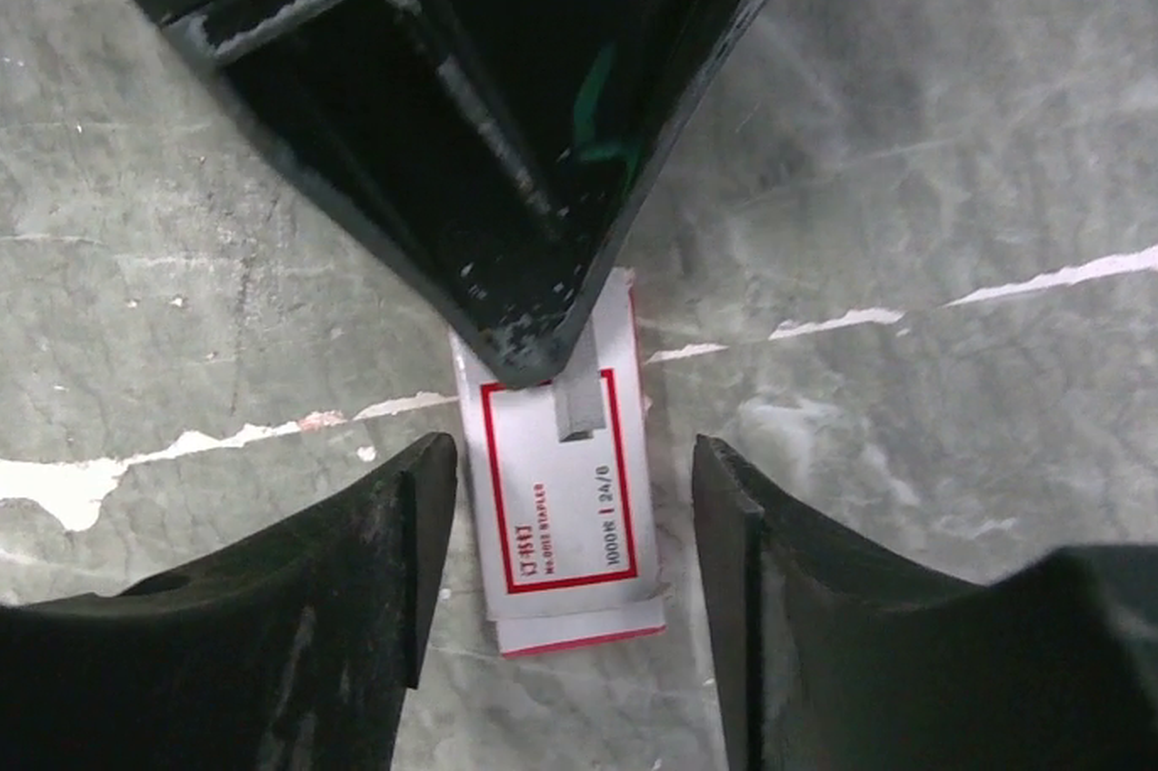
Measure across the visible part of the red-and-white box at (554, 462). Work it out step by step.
True span ≈ 3.7 cm
Opposite edges: (467, 473), (645, 452)
Span in pixels = √((645 - 467)² + (473 - 452)²) = 179 px
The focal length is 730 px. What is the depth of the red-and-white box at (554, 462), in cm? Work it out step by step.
Distance = focal length · true span / span in pixels = 730 · 3.7 / 179 = 15.1 cm
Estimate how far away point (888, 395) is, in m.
0.167
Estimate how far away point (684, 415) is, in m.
0.165
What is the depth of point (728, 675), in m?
0.112
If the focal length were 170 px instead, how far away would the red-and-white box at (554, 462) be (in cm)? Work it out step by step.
Distance = focal length · true span / span in pixels = 170 · 3.7 / 179 = 3.5 cm
